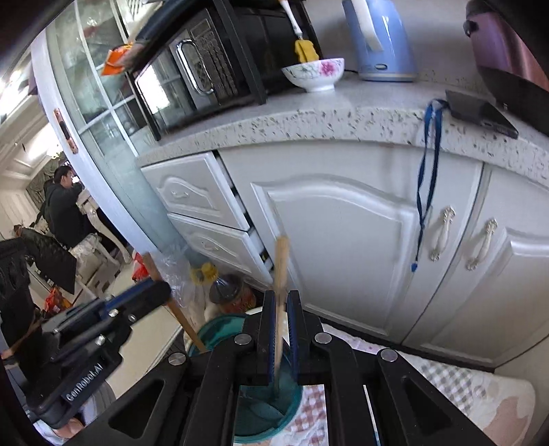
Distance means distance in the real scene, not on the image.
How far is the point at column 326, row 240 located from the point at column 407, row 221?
approx. 0.173 m
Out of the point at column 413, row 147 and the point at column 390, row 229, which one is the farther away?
the point at column 390, row 229
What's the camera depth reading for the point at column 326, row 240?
approx. 0.408 m
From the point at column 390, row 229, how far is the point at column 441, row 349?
approx. 0.518 m
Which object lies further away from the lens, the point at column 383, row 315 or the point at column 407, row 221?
the point at column 383, row 315
